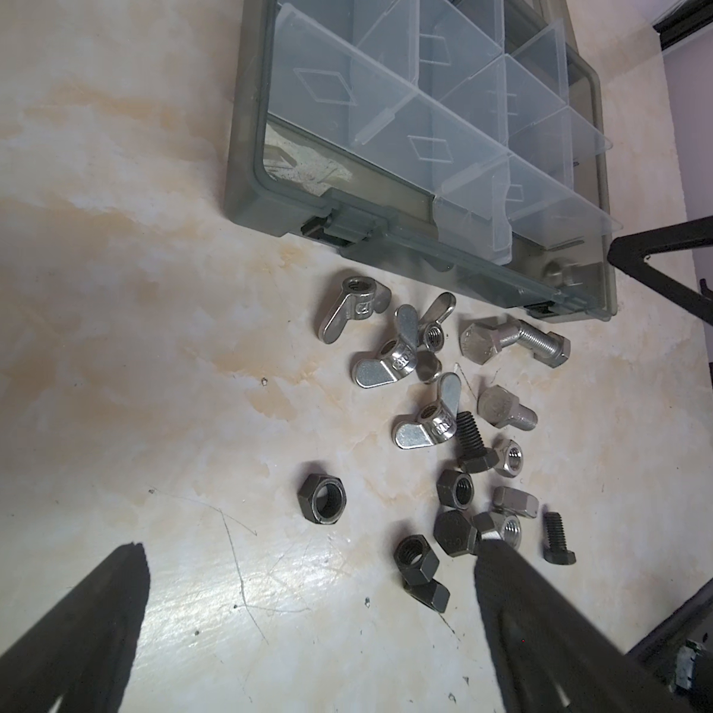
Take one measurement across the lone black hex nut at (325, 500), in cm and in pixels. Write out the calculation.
Real size: about 2.4 cm
Endpoints: (301, 488), (344, 509)
Apparent size = sqrt((344 - 301)^2 + (509 - 488)^2) = 48 px
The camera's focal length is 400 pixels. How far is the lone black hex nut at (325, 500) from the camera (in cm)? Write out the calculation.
Depth = focal length * real size / apparent size = 400 * 2.4 / 48 = 20.0 cm
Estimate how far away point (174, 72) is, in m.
0.184
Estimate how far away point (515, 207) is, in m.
0.284
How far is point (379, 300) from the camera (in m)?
0.226
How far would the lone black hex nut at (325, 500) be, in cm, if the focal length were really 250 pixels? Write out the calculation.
Depth = focal length * real size / apparent size = 250 * 2.4 / 48 = 12.5 cm
